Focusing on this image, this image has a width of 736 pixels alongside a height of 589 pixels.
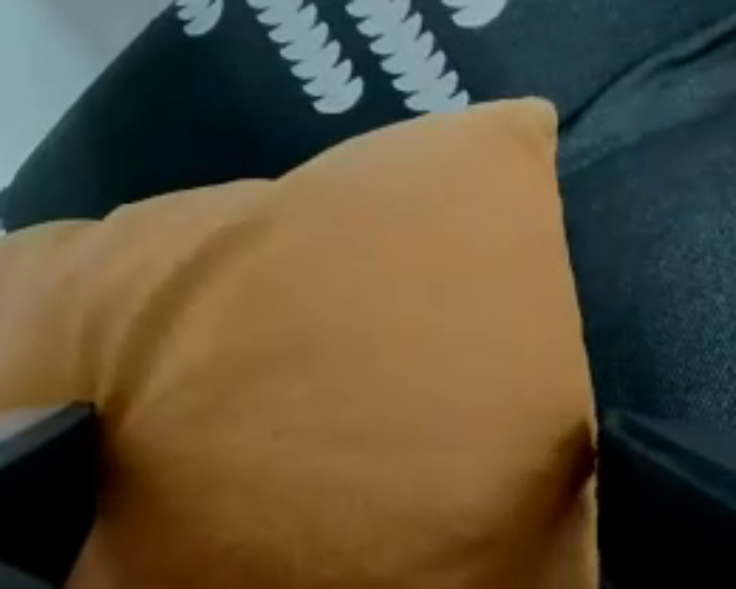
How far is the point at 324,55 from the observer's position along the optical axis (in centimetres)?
30.5

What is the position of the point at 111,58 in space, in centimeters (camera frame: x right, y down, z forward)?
(-27.4, -24.5, 36.4)

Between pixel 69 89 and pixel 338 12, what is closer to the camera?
pixel 338 12

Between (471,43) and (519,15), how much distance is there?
0.139ft

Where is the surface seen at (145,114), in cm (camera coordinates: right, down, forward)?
(-21.4, -16.8, 35.4)

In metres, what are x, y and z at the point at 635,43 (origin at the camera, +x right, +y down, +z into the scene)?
(0.209, -0.182, 0.263)

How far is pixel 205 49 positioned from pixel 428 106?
20.1cm

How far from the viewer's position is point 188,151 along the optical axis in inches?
14.41

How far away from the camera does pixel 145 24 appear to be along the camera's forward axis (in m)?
0.342

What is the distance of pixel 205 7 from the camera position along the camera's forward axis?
0.299 metres

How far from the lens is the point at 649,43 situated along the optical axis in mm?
262

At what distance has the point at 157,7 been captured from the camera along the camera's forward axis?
331 mm

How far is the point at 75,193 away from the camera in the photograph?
412 mm

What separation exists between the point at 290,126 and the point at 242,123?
46 millimetres

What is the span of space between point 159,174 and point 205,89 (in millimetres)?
103

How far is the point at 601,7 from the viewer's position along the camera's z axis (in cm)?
25.4

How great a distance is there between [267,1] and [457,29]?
0.510 feet

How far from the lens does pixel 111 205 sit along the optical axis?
1.348ft

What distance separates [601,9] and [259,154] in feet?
1.005
